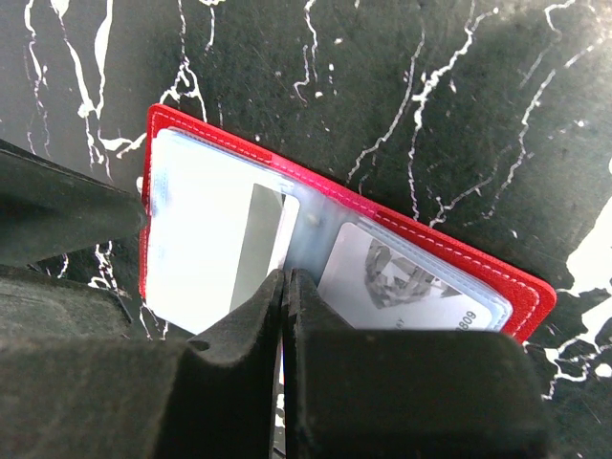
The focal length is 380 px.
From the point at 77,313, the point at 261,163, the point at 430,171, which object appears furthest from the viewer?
the point at 261,163

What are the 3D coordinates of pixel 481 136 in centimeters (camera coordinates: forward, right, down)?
(10.5, 4.9, -2.7)

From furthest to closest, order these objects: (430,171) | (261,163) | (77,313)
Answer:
(261,163) → (430,171) → (77,313)

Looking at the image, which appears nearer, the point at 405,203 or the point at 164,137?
the point at 405,203

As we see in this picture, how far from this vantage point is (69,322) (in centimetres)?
9.3

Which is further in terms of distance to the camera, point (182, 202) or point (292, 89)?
point (182, 202)

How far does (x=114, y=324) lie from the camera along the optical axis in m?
0.098

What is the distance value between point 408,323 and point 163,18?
0.461ft

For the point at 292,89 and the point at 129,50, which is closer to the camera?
the point at 292,89

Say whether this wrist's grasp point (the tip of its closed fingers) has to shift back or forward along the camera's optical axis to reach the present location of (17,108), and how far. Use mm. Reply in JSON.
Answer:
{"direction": "forward", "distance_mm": 51}

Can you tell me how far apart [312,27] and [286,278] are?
85 millimetres

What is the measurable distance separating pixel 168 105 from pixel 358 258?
3.87 inches

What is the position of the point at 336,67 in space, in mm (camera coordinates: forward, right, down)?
(116, 9, -51)

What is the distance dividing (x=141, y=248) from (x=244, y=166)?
87 millimetres

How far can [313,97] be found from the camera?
123 mm

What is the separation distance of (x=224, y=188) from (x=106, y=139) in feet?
0.247

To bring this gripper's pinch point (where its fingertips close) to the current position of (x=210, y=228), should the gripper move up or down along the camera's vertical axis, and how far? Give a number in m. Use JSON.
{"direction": "up", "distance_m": 0.019}

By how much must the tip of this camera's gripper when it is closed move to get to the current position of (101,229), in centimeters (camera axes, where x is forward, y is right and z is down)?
(0.2, -7.5, -1.8)

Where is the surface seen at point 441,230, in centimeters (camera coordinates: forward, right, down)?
(12.1, 4.3, -0.1)

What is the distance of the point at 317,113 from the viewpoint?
12.4 centimetres

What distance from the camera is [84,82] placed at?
0.555 ft

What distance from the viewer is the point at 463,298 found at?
11.4 cm

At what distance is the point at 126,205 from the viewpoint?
0.494 ft

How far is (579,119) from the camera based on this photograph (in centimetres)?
9.4

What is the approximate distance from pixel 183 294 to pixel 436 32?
14.7 centimetres

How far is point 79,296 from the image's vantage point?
3.59 inches

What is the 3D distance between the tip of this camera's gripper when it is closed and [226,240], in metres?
0.029
